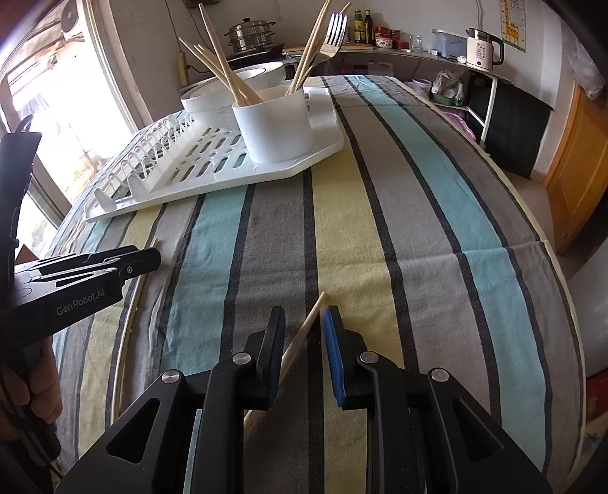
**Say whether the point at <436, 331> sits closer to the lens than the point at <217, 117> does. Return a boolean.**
true

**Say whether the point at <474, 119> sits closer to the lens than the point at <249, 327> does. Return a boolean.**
false

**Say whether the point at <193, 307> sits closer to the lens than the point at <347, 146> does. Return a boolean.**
true

